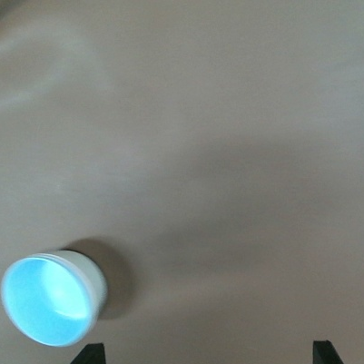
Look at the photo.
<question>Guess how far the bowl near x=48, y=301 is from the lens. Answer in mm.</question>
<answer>474 millimeters</answer>
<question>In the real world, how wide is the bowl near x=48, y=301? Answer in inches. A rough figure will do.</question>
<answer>5 inches</answer>
